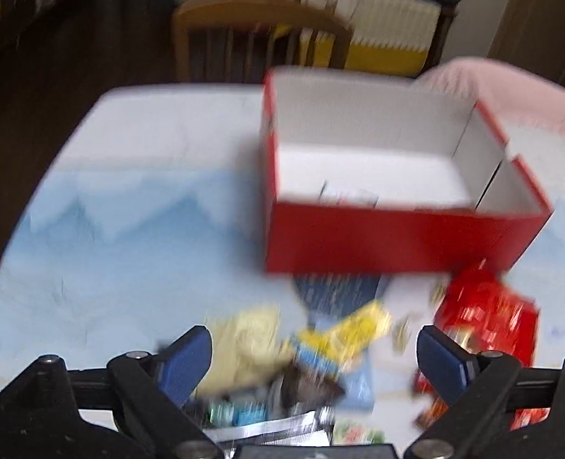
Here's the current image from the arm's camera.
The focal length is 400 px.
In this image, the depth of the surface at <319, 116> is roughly 48.4cm.
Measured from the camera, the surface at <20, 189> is 143.0cm away.
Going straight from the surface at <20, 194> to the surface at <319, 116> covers 146.4cm.
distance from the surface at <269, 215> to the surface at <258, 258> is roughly 8.3cm
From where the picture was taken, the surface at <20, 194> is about 141.1cm away.
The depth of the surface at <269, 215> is 32.6cm.
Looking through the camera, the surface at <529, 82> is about 75.4cm away.
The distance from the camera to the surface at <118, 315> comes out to 33.9cm.
